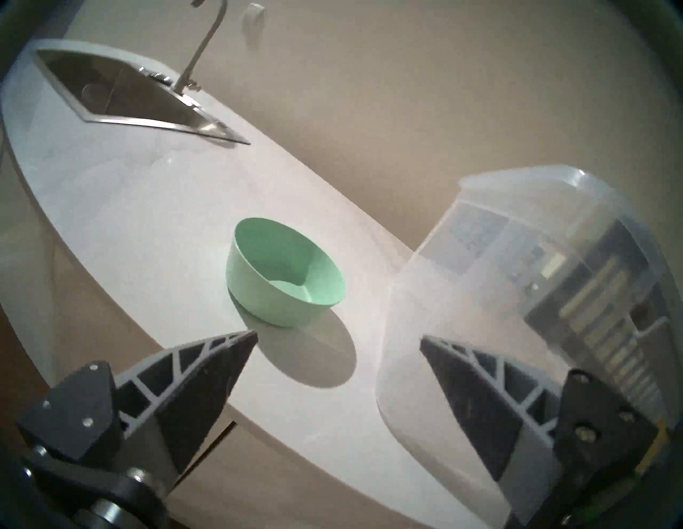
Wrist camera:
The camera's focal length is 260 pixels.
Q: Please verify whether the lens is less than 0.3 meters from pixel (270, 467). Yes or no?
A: yes
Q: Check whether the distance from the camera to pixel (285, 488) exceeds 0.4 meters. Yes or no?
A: no
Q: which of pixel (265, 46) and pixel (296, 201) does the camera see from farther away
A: pixel (265, 46)
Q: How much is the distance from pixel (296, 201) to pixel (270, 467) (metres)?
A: 0.471 meters
